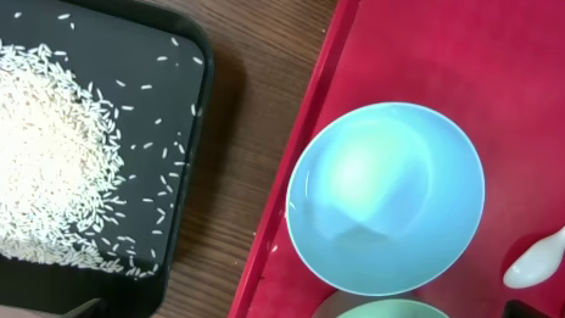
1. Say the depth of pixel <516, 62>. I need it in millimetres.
260
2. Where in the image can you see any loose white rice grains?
<18, 143>
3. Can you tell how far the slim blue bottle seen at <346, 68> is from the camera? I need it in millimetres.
Not in view.
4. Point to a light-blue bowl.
<386, 197>
